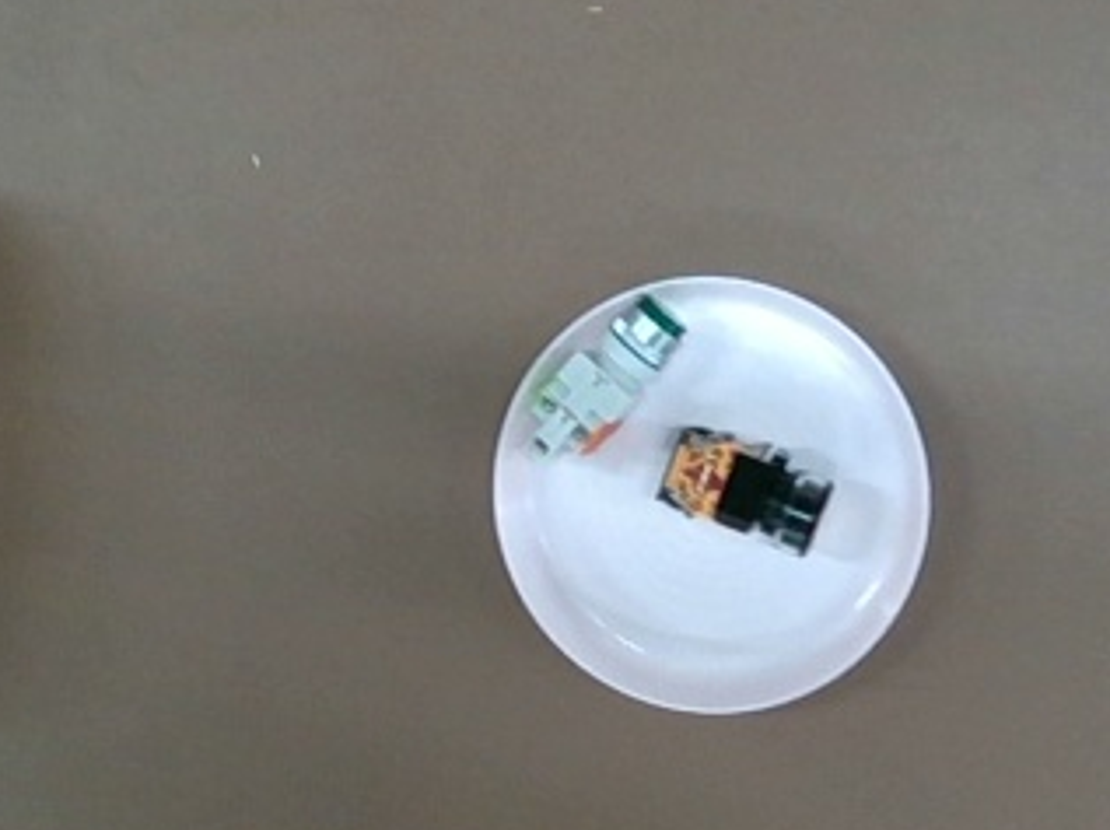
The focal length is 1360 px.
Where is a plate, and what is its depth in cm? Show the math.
Pixel: (684, 614)
Endpoints: (495, 495), (929, 495)
Apparent span = 929 - 495 = 434 px
Actual span ≈ 18.5 cm
Depth = focal length × actual span / apparent span = 1360 × 18.5 / 434 = 58.0 cm
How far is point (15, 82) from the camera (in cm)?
62.0
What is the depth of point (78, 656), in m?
0.64
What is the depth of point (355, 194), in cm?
60.0
